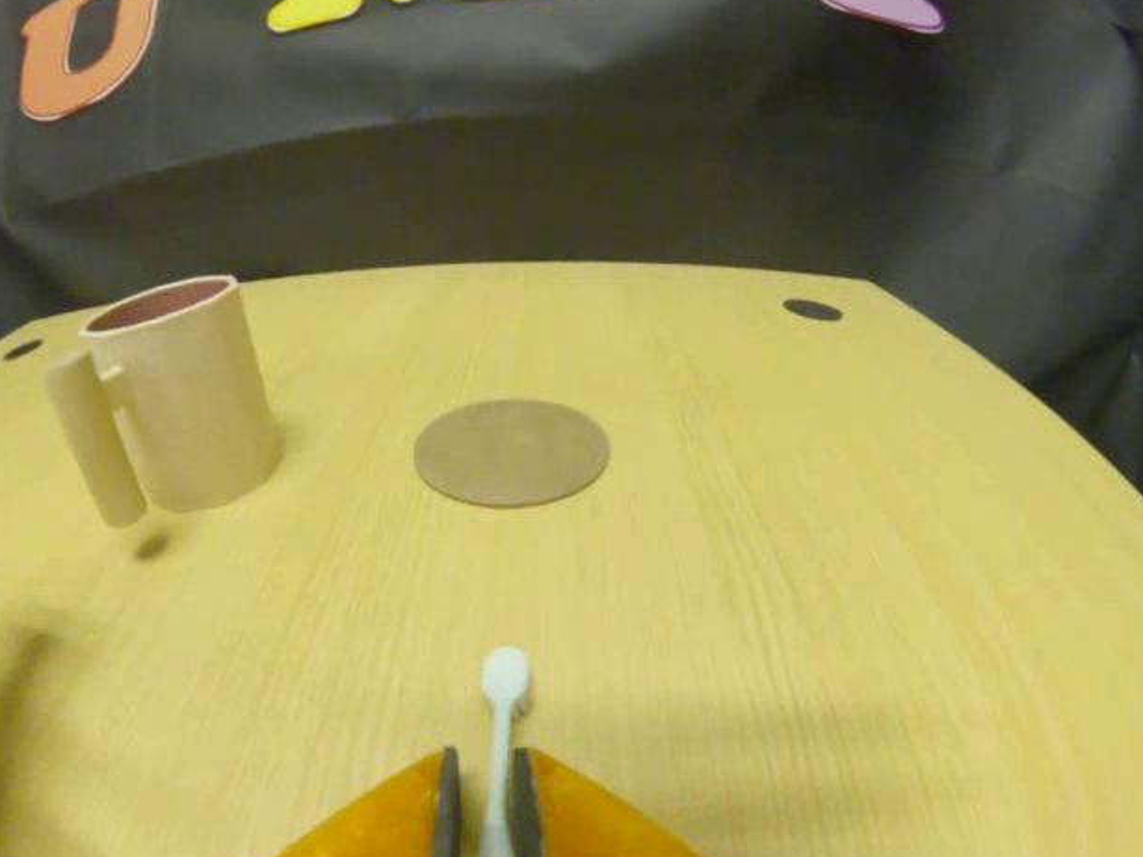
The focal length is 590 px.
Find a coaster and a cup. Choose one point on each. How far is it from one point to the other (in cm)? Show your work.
Coaster: at (515, 452), depth ≈ 27.1 cm
Cup: at (160, 400), depth ≈ 20.4 cm
Gap across the image ≈ 14.2 cm
Depth gap = 27.1 − 20.4 = 6.7 cm
Straight-line distance = √(gap across the image² + depth gap²) = √(14.2² + 6.7²) = 15.7 cm
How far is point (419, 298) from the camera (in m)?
0.48
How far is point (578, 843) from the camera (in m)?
0.09
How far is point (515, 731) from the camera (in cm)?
15.5
